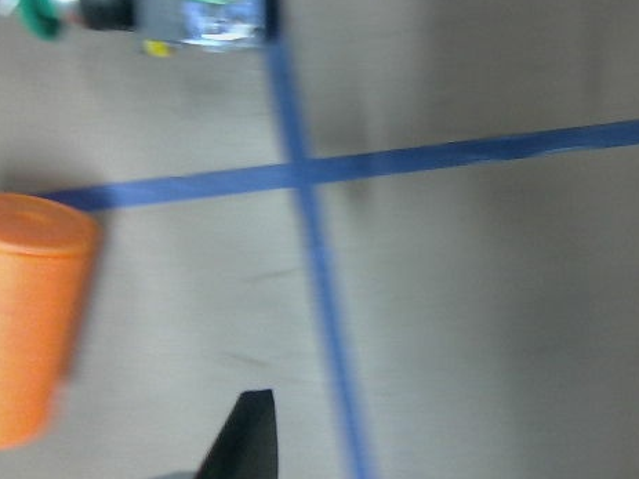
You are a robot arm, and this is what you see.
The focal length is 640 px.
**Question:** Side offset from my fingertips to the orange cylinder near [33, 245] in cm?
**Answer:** left: 14.4 cm

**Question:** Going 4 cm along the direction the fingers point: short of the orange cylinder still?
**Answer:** yes

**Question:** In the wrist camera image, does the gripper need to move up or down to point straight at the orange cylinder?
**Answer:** up

